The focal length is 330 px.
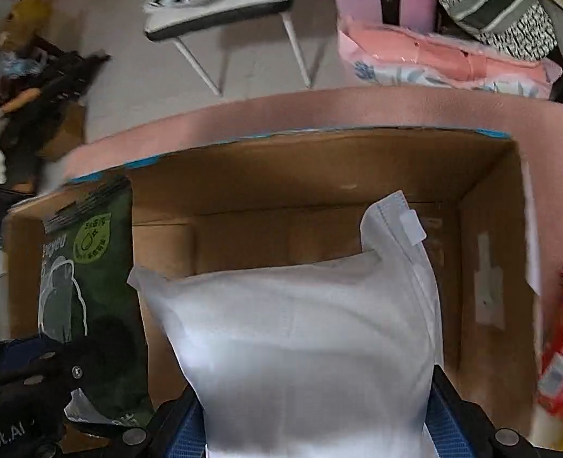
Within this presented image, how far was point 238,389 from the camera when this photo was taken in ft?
0.33

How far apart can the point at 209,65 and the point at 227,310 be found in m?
1.28

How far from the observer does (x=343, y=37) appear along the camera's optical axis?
628 millimetres

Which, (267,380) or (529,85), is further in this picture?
(529,85)

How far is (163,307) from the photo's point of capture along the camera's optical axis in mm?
106

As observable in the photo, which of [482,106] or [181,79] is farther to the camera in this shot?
[181,79]

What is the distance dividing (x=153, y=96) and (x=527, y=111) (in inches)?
52.86

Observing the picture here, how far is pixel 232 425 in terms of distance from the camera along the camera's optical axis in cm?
9.9

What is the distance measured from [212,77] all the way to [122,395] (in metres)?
1.22

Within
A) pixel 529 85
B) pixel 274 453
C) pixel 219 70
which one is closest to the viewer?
pixel 274 453

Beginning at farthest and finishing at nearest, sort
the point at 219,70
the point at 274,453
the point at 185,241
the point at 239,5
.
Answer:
the point at 219,70, the point at 239,5, the point at 185,241, the point at 274,453

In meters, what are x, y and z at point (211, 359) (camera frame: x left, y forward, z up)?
(0.024, 0.102, -0.042)

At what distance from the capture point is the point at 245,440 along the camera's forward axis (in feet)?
0.32

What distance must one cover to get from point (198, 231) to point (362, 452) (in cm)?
23.1

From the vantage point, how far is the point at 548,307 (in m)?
0.19

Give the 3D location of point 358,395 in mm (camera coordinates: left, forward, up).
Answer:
(-25, 99, -55)

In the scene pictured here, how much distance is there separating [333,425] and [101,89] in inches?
69.17

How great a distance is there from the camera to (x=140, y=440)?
0.243ft

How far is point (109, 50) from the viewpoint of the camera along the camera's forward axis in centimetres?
142.5

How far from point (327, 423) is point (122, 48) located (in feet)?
6.04

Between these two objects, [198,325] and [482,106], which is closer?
[198,325]

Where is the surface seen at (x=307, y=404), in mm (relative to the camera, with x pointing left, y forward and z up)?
(-8, 98, -58)

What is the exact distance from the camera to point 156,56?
1.28 metres
